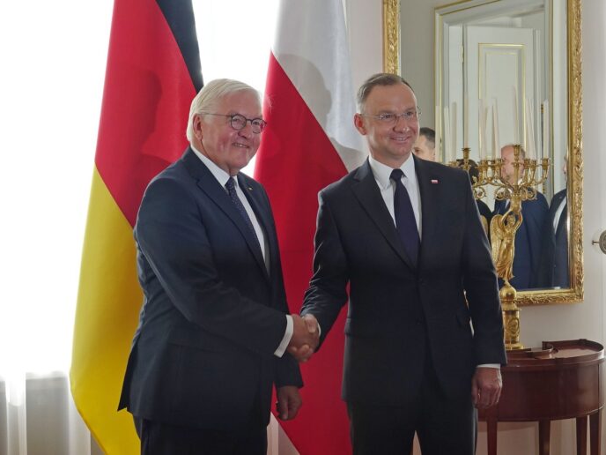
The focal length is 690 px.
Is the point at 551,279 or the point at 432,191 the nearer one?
the point at 432,191

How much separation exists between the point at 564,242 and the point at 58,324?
6.65 feet

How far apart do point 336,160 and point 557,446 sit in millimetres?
1725

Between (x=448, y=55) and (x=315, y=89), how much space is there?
0.76 meters

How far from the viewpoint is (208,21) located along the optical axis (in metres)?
2.41

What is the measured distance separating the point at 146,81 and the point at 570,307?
80.7 inches

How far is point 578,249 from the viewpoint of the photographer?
2.94 m

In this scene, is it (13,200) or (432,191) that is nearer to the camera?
(432,191)

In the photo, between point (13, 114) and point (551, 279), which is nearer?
point (13, 114)

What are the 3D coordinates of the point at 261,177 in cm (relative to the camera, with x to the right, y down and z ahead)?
(-13, -16, 216)

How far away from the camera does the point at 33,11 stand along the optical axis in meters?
2.19

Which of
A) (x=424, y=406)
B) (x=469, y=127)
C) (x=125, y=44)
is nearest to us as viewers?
(x=424, y=406)

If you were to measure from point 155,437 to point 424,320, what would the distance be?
67 centimetres

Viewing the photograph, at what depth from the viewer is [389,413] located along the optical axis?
163 centimetres

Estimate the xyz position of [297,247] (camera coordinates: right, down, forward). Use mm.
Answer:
(-18, 62, 2156)

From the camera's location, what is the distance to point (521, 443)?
2.96 meters

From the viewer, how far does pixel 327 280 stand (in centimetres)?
178

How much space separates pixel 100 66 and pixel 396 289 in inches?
49.4

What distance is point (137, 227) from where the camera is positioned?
4.93 ft

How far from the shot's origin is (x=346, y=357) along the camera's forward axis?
1726 mm

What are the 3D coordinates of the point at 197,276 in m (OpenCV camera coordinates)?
(-0.22, 0.10, 1.44)

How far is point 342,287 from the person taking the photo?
5.93 ft

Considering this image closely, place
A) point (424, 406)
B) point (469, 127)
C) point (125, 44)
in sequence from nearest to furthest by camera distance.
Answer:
point (424, 406) → point (125, 44) → point (469, 127)
